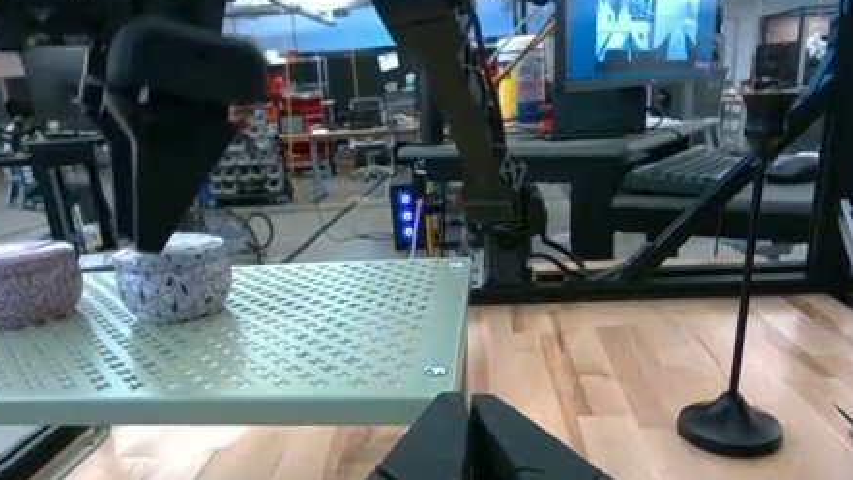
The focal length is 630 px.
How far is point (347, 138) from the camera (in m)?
3.93
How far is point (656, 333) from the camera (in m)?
0.65
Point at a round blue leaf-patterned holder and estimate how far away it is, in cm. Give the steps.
Location: (176, 281)
Endpoints: (120, 294), (228, 265)
Size in pixels = sqrt((228 - 120)^2 + (294 - 265)^2) = 112 px
Physical size: about 6.5 cm
Distance from the camera = focal length * physical size / size in pixels = 630 * 6.5 / 112 = 36.6 cm
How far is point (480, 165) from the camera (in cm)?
67.8
